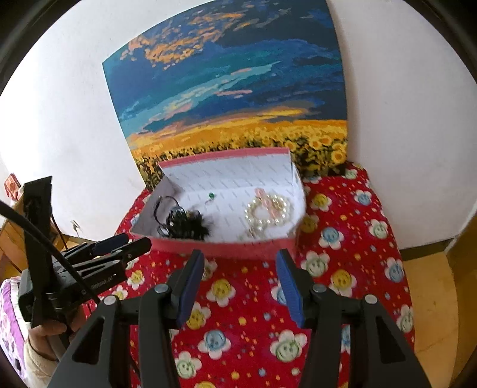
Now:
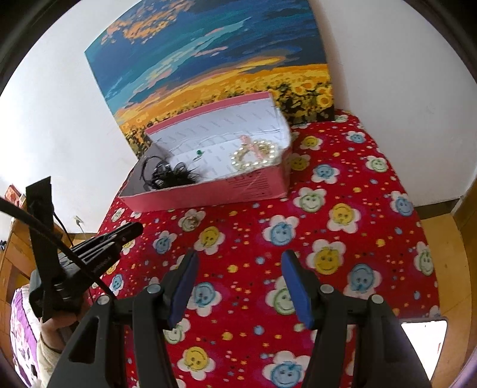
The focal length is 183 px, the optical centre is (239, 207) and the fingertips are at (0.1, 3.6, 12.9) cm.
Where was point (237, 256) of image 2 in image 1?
[247, 311]
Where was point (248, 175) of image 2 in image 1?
[263, 242]
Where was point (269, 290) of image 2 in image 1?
[273, 341]
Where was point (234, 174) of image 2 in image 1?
[249, 236]
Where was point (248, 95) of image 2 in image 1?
[267, 148]
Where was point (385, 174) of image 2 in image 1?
[385, 240]
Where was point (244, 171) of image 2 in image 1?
[259, 235]
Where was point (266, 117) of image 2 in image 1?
[281, 170]
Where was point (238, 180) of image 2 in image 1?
[254, 245]
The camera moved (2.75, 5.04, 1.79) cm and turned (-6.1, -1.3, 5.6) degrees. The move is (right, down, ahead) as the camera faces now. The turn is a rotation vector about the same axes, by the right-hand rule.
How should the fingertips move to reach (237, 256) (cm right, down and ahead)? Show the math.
In image 1: (247, 311)
Lens distortion: too large to triangulate
Depth ≈ 19.3 cm
Right of the camera ≈ -0.2 cm
Down from the camera ≈ 5.4 cm
Offset = (right, down, depth) − fingertips = (-0.2, 5.4, 19.3) − (0.1, 3.6, 12.9) = (-0.3, 1.8, 6.4) cm
Between the fingers? no
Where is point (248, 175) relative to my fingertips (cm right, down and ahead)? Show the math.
In image 1: (263, 242)
Lens distortion: small
Corrected for the turn = (263, 242) rotated by (6.1, 1.3, -5.6) degrees = (269, 220)
Disparity in y = 220 − 175 = 45 px
Pixels from centre = 220 − 207 = 13 px
Depth = (focal length × move down − pixels from centre × move ahead) / disparity = (183 × 5.04 − 13 × 1.79) / 45 = (922.32 − 23.27) / 45 = 899.05 / 45 = 20.0 cm
Right of the camera = (x − centre x) × depth / focal length = (248 − 239) × 20.0 / 183 = 1.0 cm
Down from the camera = (y − centre y) × depth / focal length = (175 − 207) × 20.0 / 183 = -3.5 cm
Offset = (right, down, depth) − fingertips = (1.0, -3.5, 20.0) − (0.1, 3.6, 12.9) = (0.9, -7.1, 7.1) cm
Between the fingers? no
